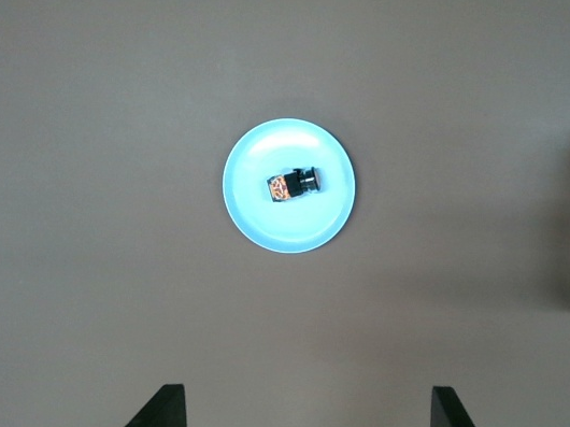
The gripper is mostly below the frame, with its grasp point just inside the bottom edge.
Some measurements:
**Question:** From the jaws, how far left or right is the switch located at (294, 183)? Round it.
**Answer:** Left 5 cm

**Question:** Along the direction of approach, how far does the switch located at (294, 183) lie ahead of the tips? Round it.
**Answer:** 41 cm

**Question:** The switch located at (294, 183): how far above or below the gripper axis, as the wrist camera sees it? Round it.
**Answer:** Up 12 cm

